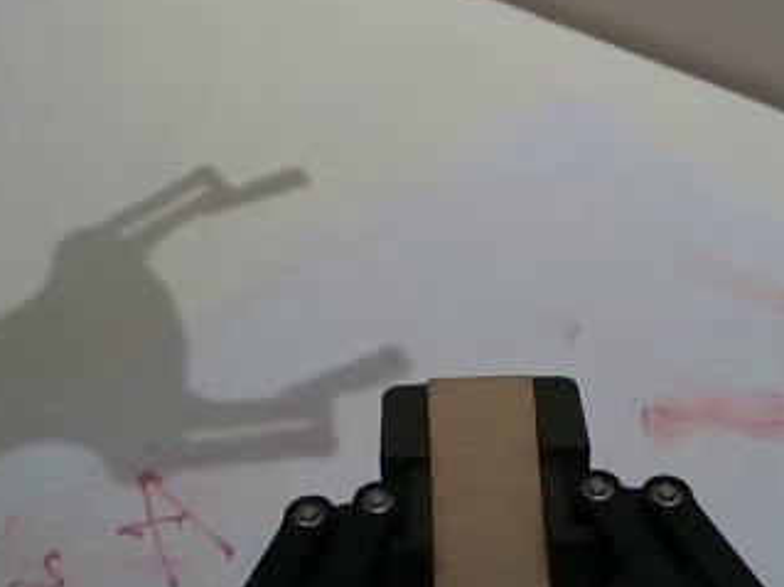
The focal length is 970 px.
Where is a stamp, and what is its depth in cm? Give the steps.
Location: (485, 499)
Endpoints: (434, 496), (542, 491)
Span in pixels = sqrt((542 - 434)^2 + (496 - 491)^2) = 108 px
Actual span: about 1.6 cm
Distance from the camera = focal length * actual span / span in pixels = 970 * 1.6 / 108 = 14.4 cm
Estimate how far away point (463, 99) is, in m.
0.387
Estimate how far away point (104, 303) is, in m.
0.315
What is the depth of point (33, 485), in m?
0.271
